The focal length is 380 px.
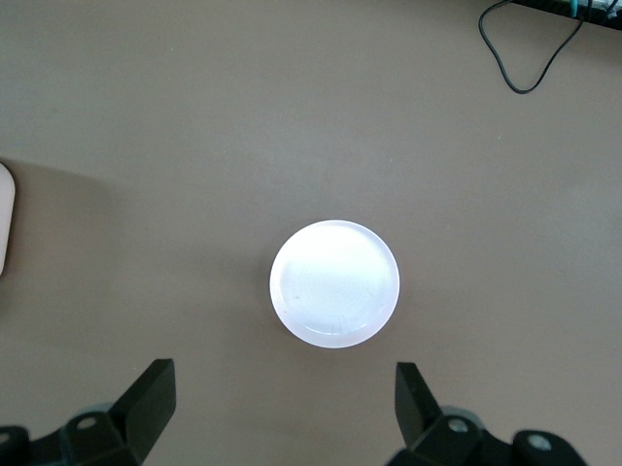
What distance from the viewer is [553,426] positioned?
56.9 cm

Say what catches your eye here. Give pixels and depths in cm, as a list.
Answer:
- pink plate (335, 284): 54.5 cm

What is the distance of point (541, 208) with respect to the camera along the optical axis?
0.545m

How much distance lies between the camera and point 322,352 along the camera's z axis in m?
0.560

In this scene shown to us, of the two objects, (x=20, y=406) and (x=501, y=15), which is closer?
(x=501, y=15)

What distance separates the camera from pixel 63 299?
55.2 centimetres

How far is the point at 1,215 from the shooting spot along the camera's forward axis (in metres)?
0.520

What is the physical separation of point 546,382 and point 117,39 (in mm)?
806

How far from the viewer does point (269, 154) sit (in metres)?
0.538

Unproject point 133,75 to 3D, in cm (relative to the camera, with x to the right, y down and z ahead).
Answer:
(-25.5, -22.6, 52.9)

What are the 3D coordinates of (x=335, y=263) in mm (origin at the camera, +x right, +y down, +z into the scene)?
(32, 42, 541)

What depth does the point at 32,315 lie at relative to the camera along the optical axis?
1.815 ft

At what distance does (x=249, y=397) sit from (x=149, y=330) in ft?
0.591

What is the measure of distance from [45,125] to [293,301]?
43.6 centimetres

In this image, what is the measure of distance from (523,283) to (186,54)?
59.0 cm

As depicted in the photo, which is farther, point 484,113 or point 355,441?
point 355,441

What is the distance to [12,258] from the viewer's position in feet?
1.794
